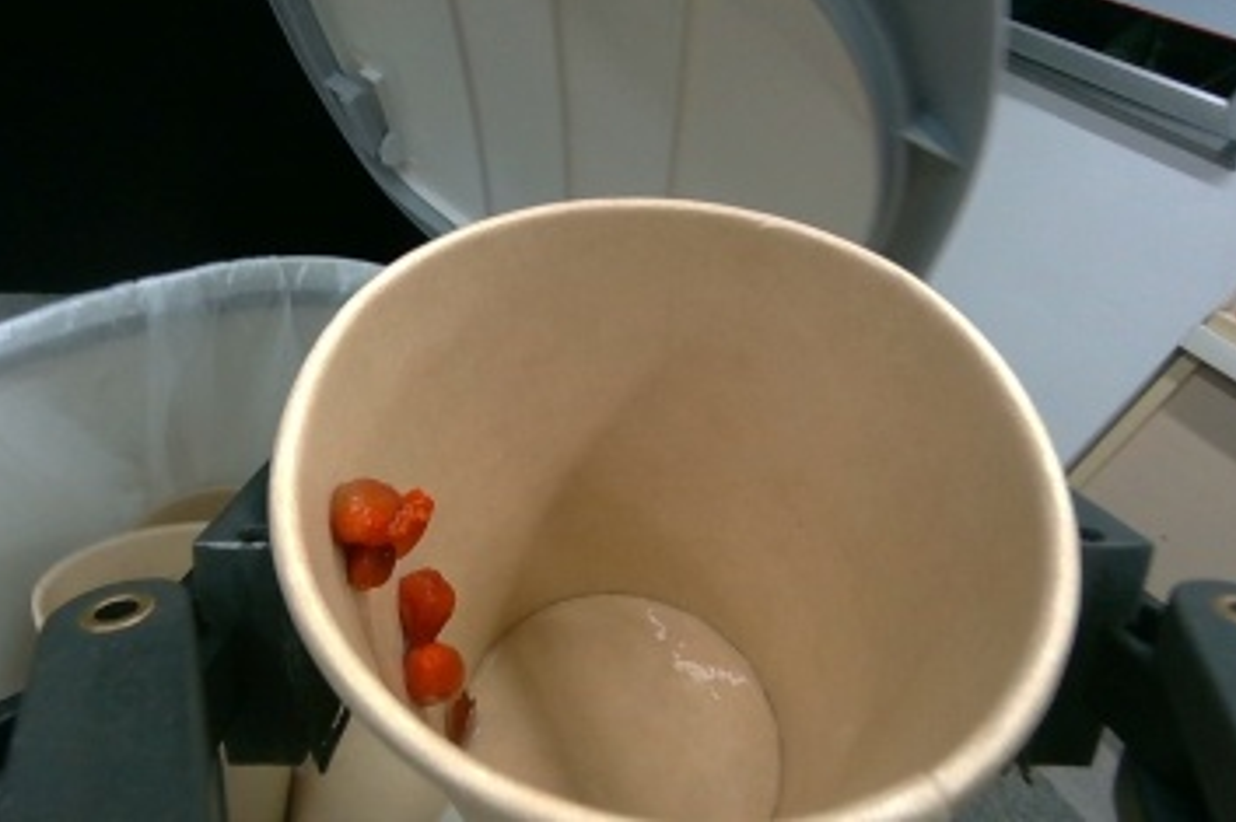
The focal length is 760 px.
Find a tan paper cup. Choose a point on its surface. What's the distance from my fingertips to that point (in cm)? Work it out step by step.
Where the fingertips would meet: pixel (625, 446), depth ≈ 11.2 cm
Tan paper cup: pixel (667, 508), depth ≈ 14.8 cm
Ahead = object depth − fingertip depth = 14.8 − 11.2 = 3.6 cm
Right of the fingertips ≈ 1.1 cm
Down from the fingertips ≈ 1.4 cm
Distance = √(ahead² + right² + down²) = √(3.6² + 1.1² + 1.4²) = 4.0 cm
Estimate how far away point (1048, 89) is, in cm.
123.1
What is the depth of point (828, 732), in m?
0.11
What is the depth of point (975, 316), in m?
1.38
